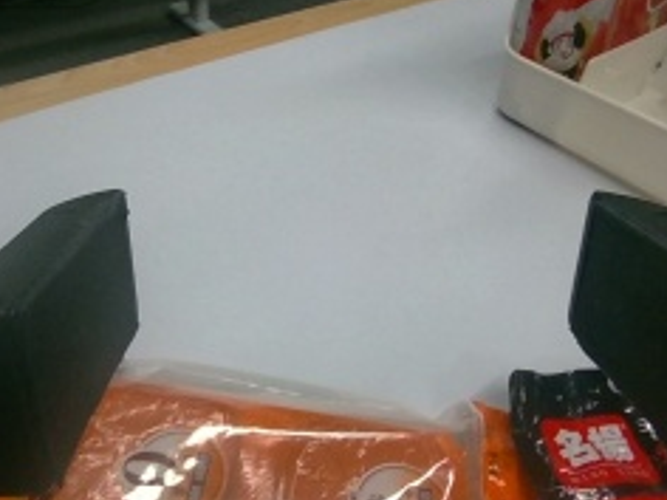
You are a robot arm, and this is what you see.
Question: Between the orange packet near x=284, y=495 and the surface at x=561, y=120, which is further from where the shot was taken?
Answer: It would be the surface at x=561, y=120.

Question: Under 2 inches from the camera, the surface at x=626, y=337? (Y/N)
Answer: N.

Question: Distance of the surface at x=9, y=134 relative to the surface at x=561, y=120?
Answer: I get 13.7 inches.

